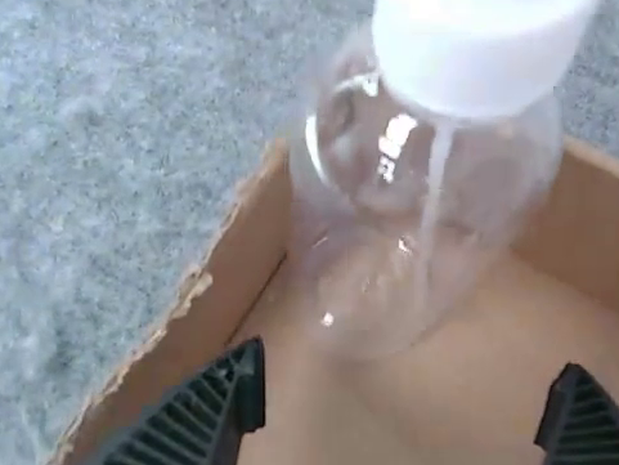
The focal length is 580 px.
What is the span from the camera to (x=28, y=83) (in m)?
0.20

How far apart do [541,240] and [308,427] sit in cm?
8.3

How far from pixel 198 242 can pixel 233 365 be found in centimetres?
7.1

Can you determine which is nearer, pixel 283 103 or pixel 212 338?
pixel 212 338

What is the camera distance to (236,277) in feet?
0.47

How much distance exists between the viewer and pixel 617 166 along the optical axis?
0.422ft

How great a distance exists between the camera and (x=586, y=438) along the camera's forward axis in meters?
0.10

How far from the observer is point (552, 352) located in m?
0.16

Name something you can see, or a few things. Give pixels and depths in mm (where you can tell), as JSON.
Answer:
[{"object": "cardboard box", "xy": [615, 275], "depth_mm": 157}, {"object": "clear bottle", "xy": [409, 235]}]

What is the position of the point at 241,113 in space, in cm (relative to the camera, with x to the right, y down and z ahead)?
(-2.3, -4.0, 19.8)

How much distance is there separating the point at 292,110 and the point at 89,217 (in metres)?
0.07

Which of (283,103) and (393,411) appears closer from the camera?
(393,411)

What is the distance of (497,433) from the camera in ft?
0.51

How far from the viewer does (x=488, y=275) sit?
17.3 centimetres

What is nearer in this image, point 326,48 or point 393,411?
point 393,411

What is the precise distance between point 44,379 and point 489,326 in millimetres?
127

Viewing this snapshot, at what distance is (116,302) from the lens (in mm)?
170

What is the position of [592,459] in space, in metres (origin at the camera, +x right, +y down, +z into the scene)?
(0.045, 0.036, 0.090)
